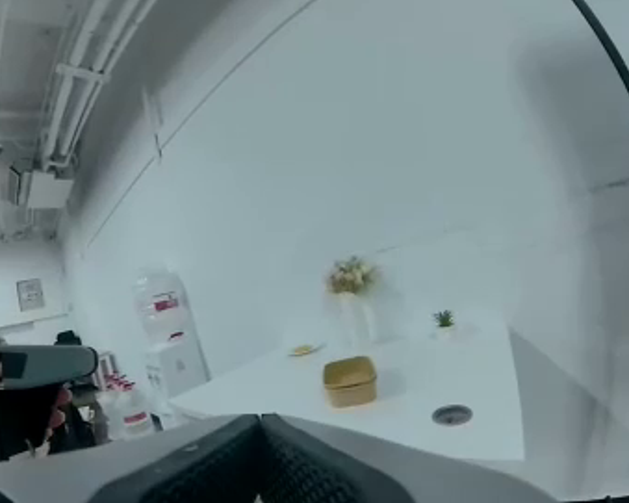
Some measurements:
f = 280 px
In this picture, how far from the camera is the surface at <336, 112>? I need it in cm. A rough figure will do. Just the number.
105

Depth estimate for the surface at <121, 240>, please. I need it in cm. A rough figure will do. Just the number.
219

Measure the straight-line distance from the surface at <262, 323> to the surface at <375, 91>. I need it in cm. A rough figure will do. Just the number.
111

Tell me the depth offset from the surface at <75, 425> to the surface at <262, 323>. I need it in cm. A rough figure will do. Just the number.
-23

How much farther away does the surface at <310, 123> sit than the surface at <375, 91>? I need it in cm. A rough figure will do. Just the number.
15

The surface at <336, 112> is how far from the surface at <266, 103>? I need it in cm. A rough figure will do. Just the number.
39

